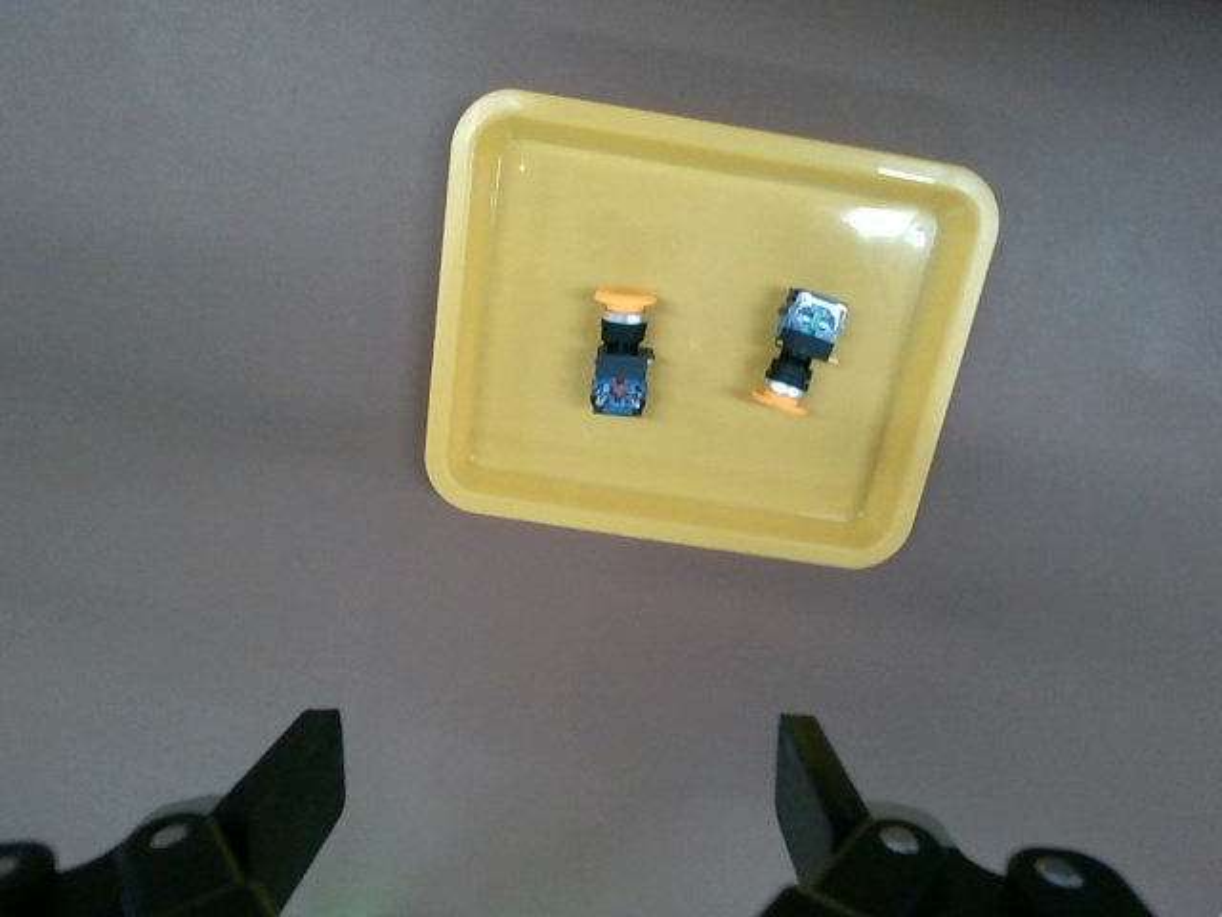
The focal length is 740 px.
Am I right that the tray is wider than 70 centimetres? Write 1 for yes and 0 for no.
0
